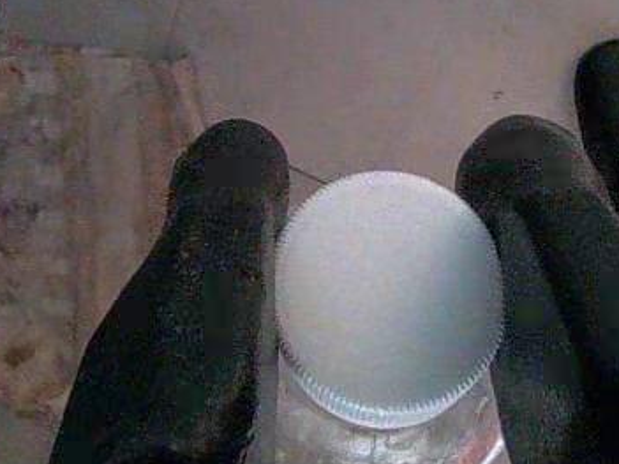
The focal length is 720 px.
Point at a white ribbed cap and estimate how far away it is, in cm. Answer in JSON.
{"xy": [387, 297], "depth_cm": 7.8}
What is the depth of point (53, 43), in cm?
64.1
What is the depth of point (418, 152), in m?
0.618
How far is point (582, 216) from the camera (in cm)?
7.5
